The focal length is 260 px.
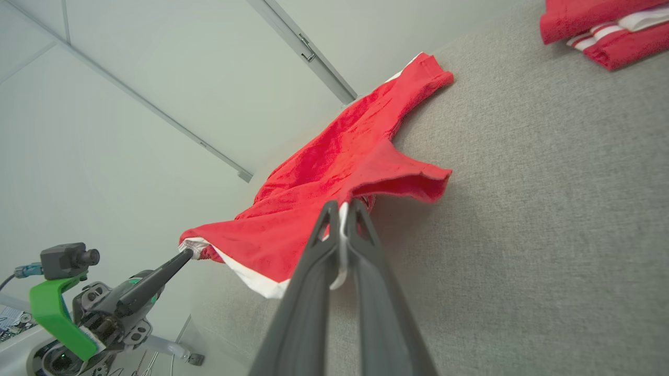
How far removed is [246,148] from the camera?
3.992 feet

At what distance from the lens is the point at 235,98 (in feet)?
3.171

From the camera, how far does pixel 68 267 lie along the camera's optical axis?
211 millimetres

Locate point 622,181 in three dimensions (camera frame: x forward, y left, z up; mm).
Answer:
(129, -152, 3)

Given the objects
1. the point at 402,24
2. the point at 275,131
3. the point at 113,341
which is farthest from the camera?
the point at 275,131

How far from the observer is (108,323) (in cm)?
21.9

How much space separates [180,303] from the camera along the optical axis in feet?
3.686

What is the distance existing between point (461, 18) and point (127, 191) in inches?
51.59

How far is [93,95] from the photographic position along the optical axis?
39.07 inches

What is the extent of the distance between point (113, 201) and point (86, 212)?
94 millimetres

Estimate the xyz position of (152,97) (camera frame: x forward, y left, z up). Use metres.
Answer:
(1.079, 0.776, 0.383)

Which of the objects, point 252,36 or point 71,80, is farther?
point 71,80

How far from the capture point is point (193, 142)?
4.082 feet

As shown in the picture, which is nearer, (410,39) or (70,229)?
(410,39)

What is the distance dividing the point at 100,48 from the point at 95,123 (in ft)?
0.934

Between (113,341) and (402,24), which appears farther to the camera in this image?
(402,24)

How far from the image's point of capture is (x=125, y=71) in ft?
3.232

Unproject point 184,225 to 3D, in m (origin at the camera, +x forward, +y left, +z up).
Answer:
(1.178, 0.690, -0.178)

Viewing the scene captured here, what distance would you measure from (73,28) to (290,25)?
2.797ft

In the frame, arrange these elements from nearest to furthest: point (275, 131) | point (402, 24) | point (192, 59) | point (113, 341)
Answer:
point (113, 341) → point (402, 24) → point (192, 59) → point (275, 131)

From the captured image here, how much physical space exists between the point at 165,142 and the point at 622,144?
140.0 centimetres

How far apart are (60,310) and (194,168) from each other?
3.829 ft

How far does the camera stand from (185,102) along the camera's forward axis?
1052 millimetres
